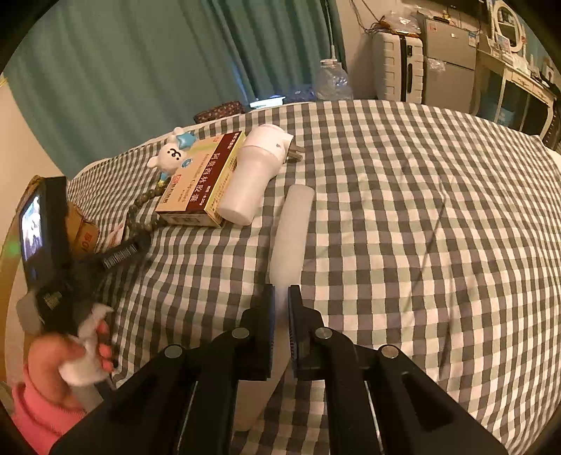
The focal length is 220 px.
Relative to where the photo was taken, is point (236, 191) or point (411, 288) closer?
point (411, 288)

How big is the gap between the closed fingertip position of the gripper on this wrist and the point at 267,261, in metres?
0.043

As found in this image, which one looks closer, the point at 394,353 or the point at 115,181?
the point at 394,353

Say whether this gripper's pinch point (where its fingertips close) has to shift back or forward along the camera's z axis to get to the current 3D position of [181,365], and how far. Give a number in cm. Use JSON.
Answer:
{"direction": "back", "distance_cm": 7.4}

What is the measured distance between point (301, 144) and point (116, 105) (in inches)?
36.94

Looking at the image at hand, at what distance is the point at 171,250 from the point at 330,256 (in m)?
0.152

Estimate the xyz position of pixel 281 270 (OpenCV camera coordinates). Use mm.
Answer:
(0, 24, 141)

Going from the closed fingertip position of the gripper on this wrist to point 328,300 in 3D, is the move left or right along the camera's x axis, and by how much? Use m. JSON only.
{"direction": "right", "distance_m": 0.031}

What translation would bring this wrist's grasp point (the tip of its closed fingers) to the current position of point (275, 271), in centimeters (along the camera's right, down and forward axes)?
(-0.5, -1.2, 1.4)

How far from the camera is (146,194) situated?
0.257 m

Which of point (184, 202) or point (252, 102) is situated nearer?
point (184, 202)

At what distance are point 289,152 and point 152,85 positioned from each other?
3.539ft

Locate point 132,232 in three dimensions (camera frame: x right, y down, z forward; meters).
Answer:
(-0.186, -0.002, 0.224)

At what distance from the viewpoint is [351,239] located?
156 millimetres

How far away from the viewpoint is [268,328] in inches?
3.30

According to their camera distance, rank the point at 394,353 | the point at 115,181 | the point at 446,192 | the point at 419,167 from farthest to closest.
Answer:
the point at 115,181 > the point at 419,167 > the point at 446,192 > the point at 394,353

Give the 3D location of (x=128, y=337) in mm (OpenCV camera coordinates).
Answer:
(-155, 105, 160)

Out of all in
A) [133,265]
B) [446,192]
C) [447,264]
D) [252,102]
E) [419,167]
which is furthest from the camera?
[252,102]

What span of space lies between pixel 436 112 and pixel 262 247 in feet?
0.923

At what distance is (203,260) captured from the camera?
7.14 inches

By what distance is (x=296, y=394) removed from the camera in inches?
4.40

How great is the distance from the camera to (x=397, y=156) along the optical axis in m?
0.186

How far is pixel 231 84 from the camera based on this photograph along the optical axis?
1.418 metres

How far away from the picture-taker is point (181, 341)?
5.86 inches

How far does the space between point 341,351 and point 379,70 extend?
5.291 ft

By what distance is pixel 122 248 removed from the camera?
162 millimetres
